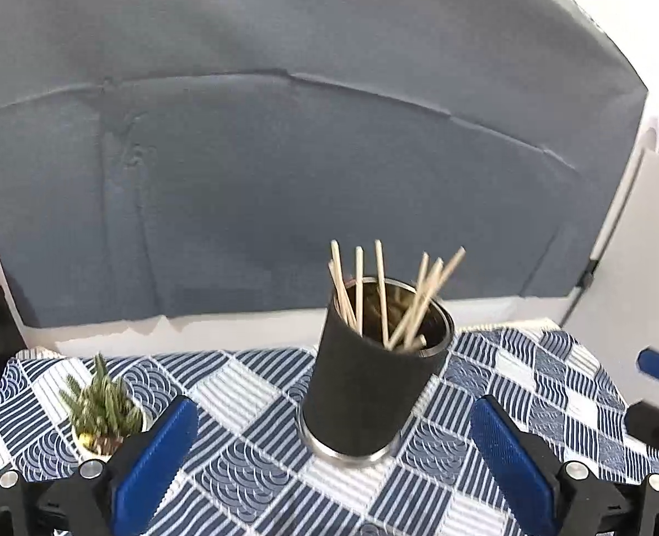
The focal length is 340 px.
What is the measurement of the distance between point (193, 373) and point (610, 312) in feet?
3.16

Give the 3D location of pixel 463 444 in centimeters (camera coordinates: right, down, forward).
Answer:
(16.1, 20.6, 34.3)

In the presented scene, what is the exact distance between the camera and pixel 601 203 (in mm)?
591

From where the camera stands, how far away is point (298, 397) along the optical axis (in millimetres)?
366

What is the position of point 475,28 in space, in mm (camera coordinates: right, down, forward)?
(180, -309, 322)

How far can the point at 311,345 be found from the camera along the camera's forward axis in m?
0.44

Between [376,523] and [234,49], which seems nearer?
[376,523]

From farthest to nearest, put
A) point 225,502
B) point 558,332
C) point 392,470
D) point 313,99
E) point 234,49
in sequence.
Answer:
1. point 558,332
2. point 313,99
3. point 392,470
4. point 234,49
5. point 225,502

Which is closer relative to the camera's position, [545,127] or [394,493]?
[394,493]

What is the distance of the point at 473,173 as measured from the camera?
44.5 centimetres

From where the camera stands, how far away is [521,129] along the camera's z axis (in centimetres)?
42.6

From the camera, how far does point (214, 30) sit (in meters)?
0.26

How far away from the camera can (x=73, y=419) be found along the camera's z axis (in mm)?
185

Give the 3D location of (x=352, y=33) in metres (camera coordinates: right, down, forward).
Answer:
(0.023, -0.251, 0.299)

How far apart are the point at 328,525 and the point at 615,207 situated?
0.91 meters

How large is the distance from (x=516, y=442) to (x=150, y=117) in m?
0.37

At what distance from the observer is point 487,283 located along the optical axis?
1.954 ft

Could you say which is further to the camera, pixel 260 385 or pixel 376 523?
pixel 260 385

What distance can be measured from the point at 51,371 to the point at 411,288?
1.398 ft

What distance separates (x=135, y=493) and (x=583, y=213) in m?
0.81

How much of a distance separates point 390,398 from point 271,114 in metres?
0.29

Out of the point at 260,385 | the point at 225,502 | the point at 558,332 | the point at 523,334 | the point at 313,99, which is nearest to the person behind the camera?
the point at 225,502

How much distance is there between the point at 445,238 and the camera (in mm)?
498
